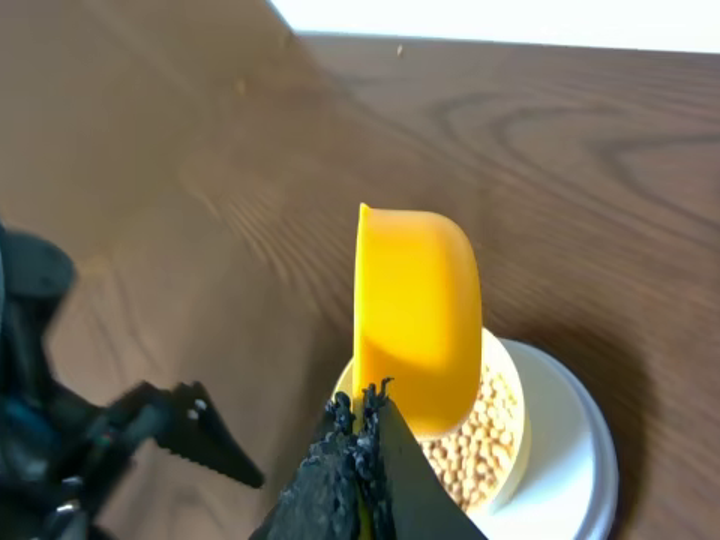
Is the surface at (617, 176) located more distant from the camera compared to the surface at (72, 84)? Answer yes or no.

No.

Is the surface at (231, 378) located more distant from the camera compared to the surface at (623, 308)? Answer yes or no.

Yes.

Is the surface at (224, 353) located more distant from the camera compared to the surface at (89, 321)? Answer yes or no.

No.

How far into the scene is the surface at (110, 258), counting from the camera? Round it.

33 in.

Estimate how far the surface at (89, 321) lies from the surface at (110, 258) in the physical scene. Round it.

5 in.

